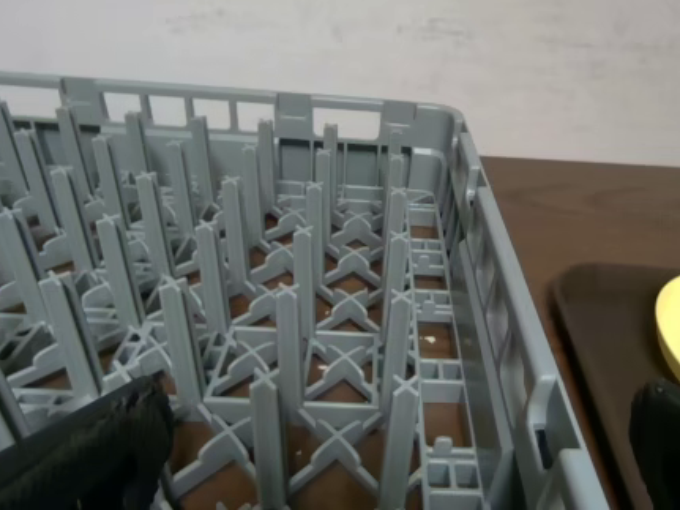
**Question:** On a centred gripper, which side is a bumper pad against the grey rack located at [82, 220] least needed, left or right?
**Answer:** Right.

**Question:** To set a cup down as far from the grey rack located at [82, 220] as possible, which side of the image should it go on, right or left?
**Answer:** Right.

